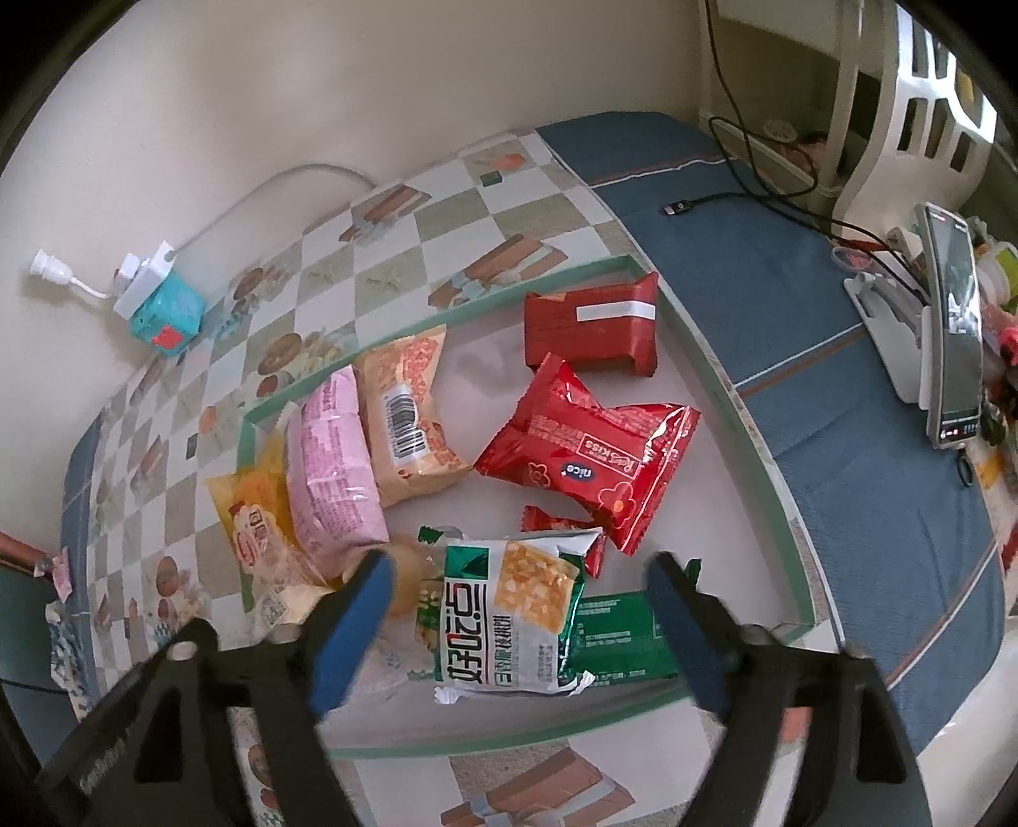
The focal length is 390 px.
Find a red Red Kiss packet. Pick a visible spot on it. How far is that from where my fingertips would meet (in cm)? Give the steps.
Where the fingertips would meet: at (519, 556), depth ≈ 12.9 cm
Red Red Kiss packet: at (592, 452), depth ≈ 15.7 cm
Ahead = object depth - fingertip depth = 15.7 - 12.9 = 2.8 cm
Right of the fingertips ≈ 3.0 cm
Down from the fingertips ≈ -3.5 cm
Total distance = sqrt(ahead^2 + right^2 + down^2) = sqrt(2.8^2 + 3.0^2 + (-3.5)^2) = 5.4 cm
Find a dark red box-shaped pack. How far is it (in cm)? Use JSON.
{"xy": [592, 331], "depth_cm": 18.7}
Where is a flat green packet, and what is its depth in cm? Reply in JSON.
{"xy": [627, 637], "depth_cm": 14.1}
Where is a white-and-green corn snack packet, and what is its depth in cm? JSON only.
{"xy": [509, 611], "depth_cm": 12.7}
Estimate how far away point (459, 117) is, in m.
0.315
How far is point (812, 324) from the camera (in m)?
0.197
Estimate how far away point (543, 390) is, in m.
0.181
